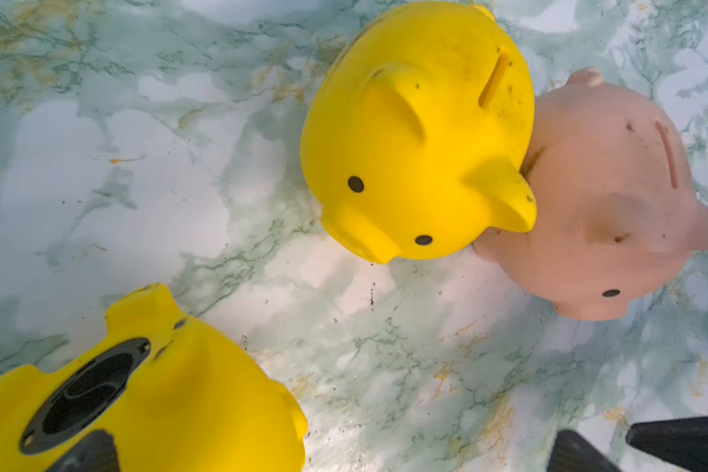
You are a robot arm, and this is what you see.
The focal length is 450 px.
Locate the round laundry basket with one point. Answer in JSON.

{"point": null}

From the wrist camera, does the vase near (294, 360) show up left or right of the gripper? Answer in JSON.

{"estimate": null}

How far is the pink pig from my fingertips, in centimetres? Answer in JSON.

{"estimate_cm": 17.3}

